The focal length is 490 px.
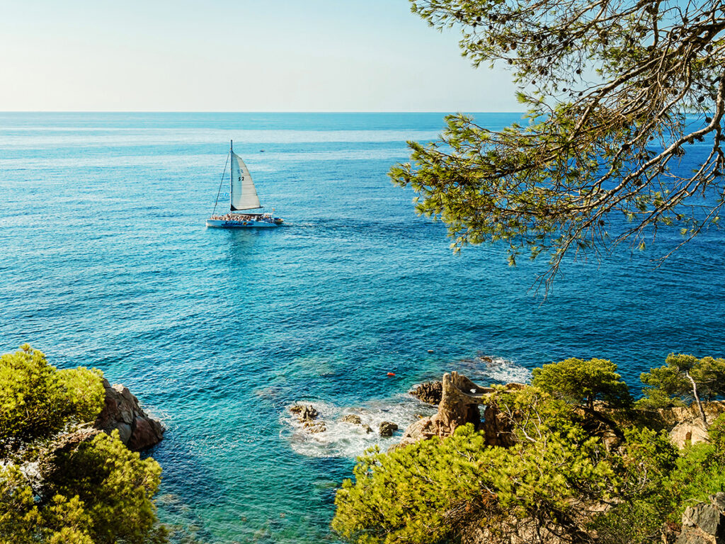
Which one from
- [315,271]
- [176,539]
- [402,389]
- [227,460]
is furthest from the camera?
[315,271]

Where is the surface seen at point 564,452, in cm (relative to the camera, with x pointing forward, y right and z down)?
(1903, 784, 701)

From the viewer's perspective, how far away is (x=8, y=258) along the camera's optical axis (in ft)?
252

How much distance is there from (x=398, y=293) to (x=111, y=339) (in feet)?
118

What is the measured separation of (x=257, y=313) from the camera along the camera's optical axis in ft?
207

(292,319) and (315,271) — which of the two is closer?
(292,319)

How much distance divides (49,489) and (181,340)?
1461 inches

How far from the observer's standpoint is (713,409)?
35781 millimetres

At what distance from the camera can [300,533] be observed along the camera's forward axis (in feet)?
102

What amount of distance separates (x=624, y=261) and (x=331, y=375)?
53.9 meters

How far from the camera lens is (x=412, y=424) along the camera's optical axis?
4075cm

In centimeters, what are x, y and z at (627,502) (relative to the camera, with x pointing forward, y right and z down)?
(1941, 1048, 911)

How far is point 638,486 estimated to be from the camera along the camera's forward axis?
65.3 ft

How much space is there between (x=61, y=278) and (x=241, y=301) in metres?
27.0

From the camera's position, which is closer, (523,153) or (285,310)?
(523,153)

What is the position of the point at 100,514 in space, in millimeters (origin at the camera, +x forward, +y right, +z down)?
(18047, -9642, 8914)

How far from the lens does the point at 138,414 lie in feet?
131

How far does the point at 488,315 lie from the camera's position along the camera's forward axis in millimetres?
61281

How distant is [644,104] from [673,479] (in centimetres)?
1605

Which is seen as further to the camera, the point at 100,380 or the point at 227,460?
the point at 227,460

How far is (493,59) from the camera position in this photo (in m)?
13.9

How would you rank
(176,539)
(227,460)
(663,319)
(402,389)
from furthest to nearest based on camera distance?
(663,319) → (402,389) → (227,460) → (176,539)

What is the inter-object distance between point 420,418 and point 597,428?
13620 millimetres
